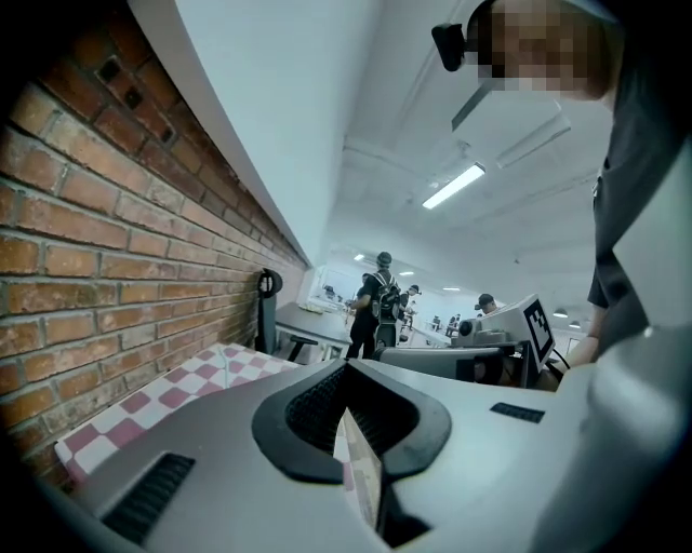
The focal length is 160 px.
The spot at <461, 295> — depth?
approx. 3.85 m

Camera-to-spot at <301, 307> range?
approx. 2.21 m

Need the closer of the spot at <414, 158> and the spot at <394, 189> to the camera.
the spot at <414, 158>

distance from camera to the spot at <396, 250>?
approx. 3.37 m

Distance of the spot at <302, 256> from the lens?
approx. 2.01 m

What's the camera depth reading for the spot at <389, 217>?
approx. 3.24 m

